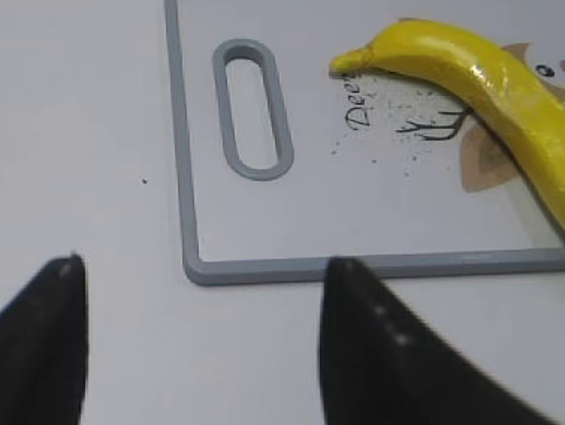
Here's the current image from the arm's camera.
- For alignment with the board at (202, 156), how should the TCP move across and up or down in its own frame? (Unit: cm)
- right 0.3 centimetres, down 9.5 centimetres
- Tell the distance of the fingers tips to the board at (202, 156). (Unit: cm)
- 29.8 centimetres
